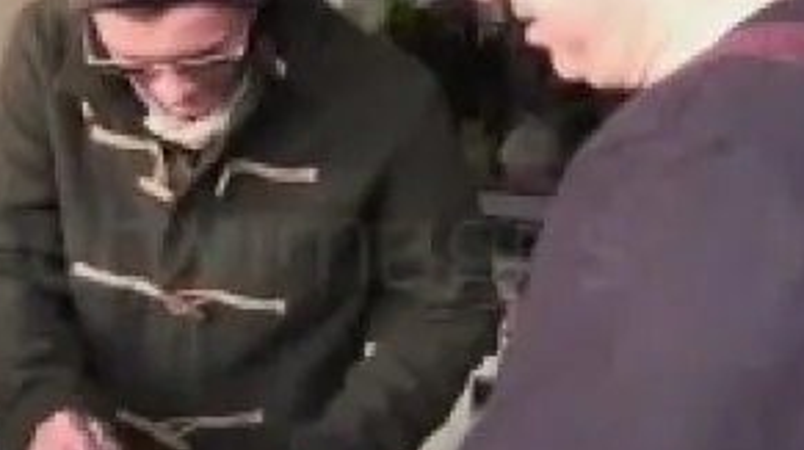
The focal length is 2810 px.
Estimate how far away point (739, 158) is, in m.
1.85
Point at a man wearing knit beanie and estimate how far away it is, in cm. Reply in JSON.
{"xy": [216, 208], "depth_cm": 284.2}
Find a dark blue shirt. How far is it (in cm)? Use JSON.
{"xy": [750, 385], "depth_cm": 183.1}
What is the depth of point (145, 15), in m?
2.71
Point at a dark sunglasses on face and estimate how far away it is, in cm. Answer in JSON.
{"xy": [169, 64], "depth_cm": 273.8}
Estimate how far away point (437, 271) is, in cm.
288.3
